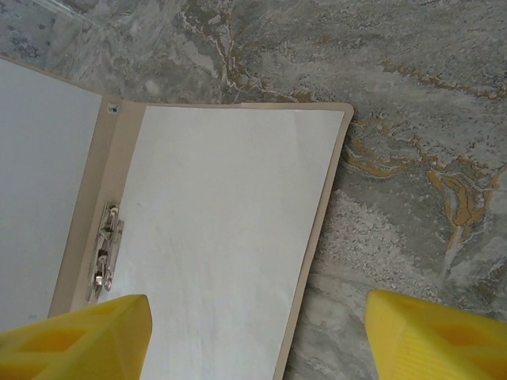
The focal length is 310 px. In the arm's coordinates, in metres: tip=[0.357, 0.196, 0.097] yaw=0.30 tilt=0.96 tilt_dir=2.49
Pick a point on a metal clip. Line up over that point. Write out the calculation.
Metal clip: at (105, 250)
Going straight down, the gripper lands at: (359, 295)
Offset right in the picture ≈ -0.262 m
Offset up in the picture ≈ 0.042 m
Picture right, in the arm's axes = (cos(yaw), sin(yaw)) = (cos(0.30), sin(0.30)) = (0.955, 0.296)
Picture up, in the arm's axes = (-sin(yaw), cos(yaw)) = (-0.296, 0.955)
Move = offset right × picture right + offset up × picture up = -0.262 × (0.955, 0.296) + 0.042 × (-0.296, 0.955) = (-0.263, -0.037) m
Target = tip + move = (0.357, 0.196) + (-0.263, -0.037) = (0.094, 0.159) m
Distance to move = √((-0.263)² + (-0.037)²) = 0.266 m
Lined up already (within 0.02 m)? 0.266 ≥ 0.02, so no
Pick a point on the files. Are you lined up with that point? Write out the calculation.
Files: at (222, 238)
Going straight down, the gripper lands at: (359, 295)
Offset right in the picture ≈ -0.093 m
Offset up in the picture ≈ 0.037 m
Picture right, in the arm's axes = (cos(yaw), sin(yaw)) = (cos(0.30), sin(0.30)) = (0.955, 0.296)
Picture up, in the arm's axes = (-sin(yaw), cos(yaw)) = (-0.296, 0.955)
Move = offset right × picture right + offset up × picture up = -0.093 × (0.955, 0.296) + 0.037 × (-0.296, 0.955) = (-0.100, 0.008) m
Target = tip + move = (0.357, 0.196) + (-0.100, 0.008) = (0.257, 0.204) m
Distance to move = √((-0.100)² + 0.008²) = 0.100 m
Lined up (within 0.02 m)? 0.100 ≥ 0.02, so no
